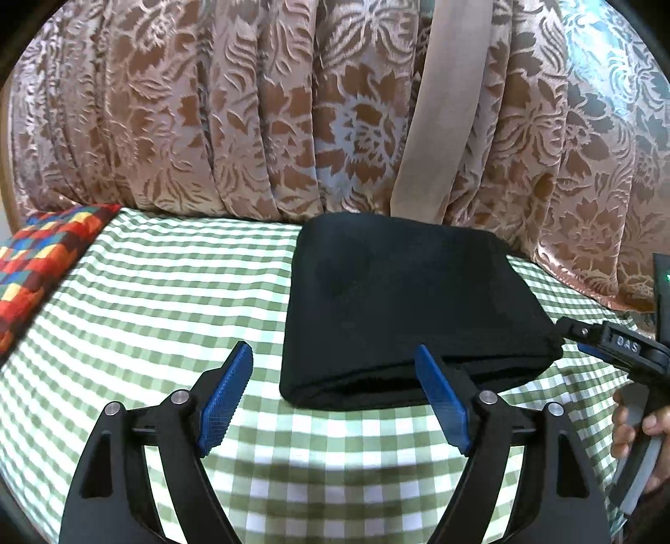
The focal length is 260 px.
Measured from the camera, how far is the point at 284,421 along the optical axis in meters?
0.196

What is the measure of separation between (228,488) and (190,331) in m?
0.175

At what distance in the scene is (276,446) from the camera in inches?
7.02

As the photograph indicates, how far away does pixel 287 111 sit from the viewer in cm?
28.5

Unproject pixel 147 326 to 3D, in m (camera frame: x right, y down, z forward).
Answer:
(-0.232, 0.058, 0.254)

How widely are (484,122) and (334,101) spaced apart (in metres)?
0.219

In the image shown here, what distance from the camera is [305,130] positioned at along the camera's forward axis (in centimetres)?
30.5

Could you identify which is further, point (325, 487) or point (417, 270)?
point (417, 270)

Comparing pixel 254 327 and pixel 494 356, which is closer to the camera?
pixel 494 356

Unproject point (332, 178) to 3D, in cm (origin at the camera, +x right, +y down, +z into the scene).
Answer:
(-0.6, -15.4, 37.6)

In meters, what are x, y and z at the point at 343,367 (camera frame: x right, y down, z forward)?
(0.005, 0.064, 0.182)

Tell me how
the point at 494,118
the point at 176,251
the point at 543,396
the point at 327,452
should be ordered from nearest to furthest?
the point at 327,452, the point at 543,396, the point at 494,118, the point at 176,251

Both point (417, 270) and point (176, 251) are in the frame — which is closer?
point (417, 270)

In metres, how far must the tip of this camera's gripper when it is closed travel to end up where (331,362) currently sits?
0.062

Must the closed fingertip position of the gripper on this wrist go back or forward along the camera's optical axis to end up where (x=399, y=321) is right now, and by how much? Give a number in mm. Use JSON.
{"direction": "forward", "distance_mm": 79}

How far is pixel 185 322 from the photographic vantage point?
26.5 cm

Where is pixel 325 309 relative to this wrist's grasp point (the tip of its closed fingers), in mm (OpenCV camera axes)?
(-9, -9, 91)

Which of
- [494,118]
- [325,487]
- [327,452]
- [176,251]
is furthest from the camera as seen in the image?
[176,251]

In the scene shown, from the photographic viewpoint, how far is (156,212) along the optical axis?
1.400 ft

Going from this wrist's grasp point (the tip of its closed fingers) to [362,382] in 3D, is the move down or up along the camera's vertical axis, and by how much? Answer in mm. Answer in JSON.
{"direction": "down", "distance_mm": 46}

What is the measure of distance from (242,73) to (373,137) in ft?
0.676

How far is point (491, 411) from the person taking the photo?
0.061 m

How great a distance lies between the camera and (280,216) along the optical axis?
17.08 inches

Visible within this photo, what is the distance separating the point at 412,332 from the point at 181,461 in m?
0.186

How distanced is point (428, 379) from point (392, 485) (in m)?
0.138

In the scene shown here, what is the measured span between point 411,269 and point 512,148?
0.940 feet

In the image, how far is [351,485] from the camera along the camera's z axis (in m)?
0.155
